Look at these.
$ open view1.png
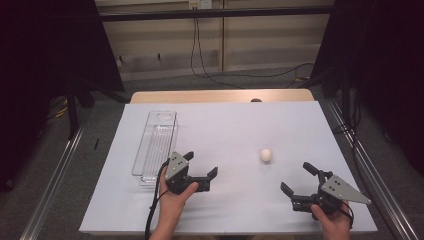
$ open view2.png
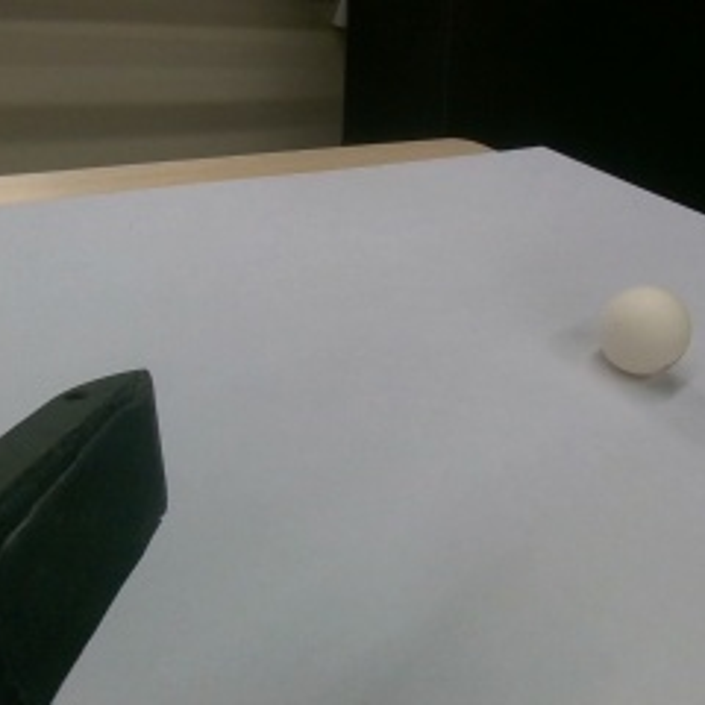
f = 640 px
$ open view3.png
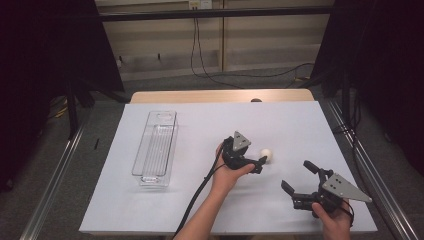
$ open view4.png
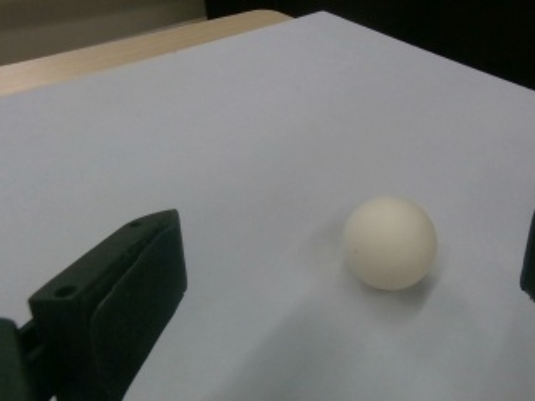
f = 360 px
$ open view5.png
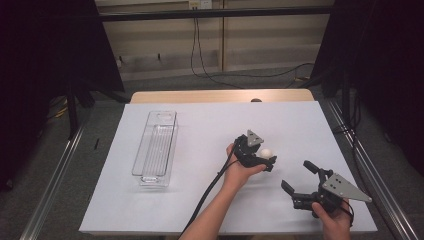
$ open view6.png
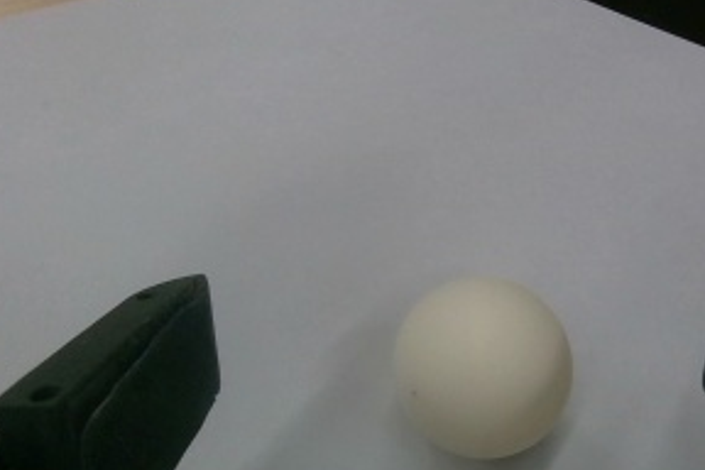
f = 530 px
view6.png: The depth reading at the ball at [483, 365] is ten centimetres.
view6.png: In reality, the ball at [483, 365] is four centimetres wide.
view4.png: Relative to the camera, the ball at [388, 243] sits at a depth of fourteen centimetres.
